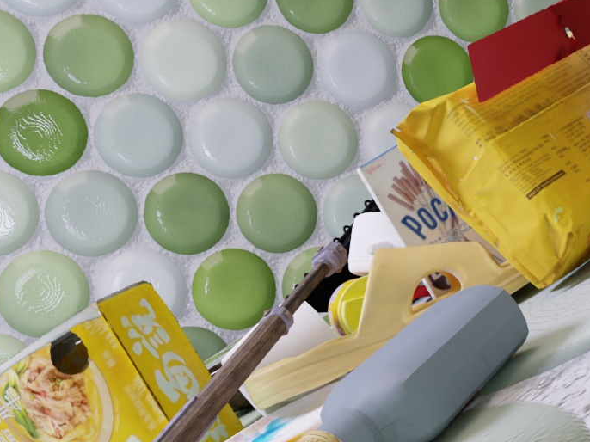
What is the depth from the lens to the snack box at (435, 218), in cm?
67.7
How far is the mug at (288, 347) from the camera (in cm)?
70.6
